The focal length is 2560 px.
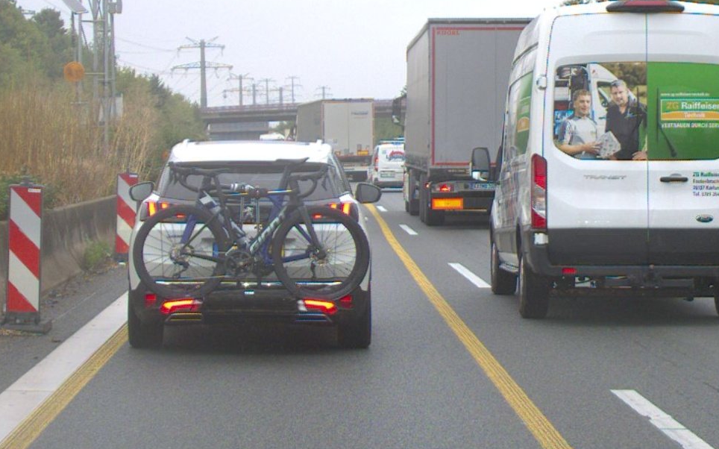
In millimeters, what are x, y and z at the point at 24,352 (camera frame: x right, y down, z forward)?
(-2468, 934, 18803)

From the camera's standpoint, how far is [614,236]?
21.3 m

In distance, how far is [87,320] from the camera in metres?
22.0

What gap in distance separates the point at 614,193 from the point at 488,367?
393cm

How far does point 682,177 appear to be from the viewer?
21305mm

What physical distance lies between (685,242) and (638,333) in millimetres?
853

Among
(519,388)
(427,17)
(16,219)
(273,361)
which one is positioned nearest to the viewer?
(519,388)

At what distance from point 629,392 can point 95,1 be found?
94.8ft

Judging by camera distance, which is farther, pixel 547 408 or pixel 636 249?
pixel 636 249

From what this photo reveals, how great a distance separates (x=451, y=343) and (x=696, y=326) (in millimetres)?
2793

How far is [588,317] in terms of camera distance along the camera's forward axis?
2293 cm

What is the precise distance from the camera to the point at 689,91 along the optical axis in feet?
69.9

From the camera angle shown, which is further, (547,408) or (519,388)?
(519,388)

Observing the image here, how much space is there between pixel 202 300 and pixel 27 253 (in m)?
6.39

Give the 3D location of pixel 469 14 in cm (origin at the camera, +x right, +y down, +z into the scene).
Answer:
(206, -390, 4779)

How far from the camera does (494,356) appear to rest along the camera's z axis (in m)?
18.6

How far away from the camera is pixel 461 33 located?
1871 inches

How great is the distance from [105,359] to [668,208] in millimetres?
5565

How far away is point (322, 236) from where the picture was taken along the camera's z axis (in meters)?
18.2

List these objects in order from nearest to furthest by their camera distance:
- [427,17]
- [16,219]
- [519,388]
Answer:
[519,388] < [16,219] < [427,17]

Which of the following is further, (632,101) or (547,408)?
(632,101)

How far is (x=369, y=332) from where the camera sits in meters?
18.3

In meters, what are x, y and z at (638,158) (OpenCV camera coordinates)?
(2.32, -0.55, 21.32)
